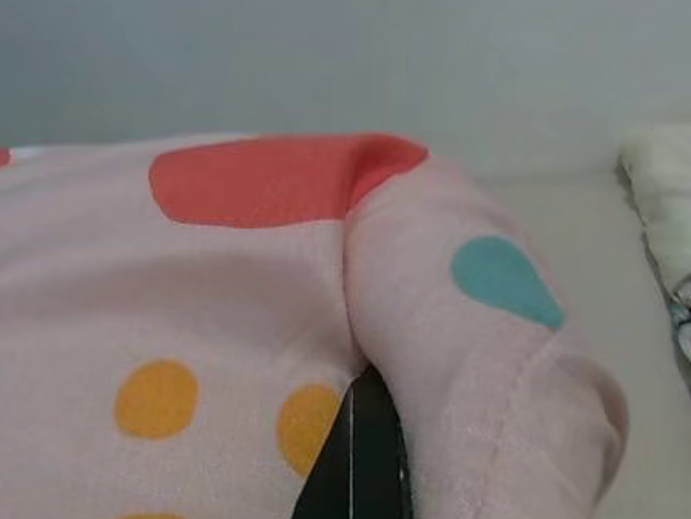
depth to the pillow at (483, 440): 64 mm
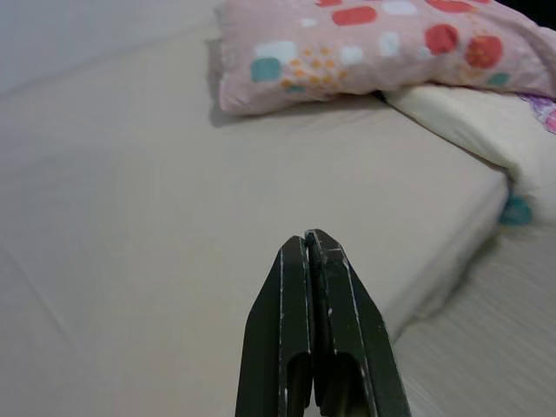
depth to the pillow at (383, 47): 600 mm
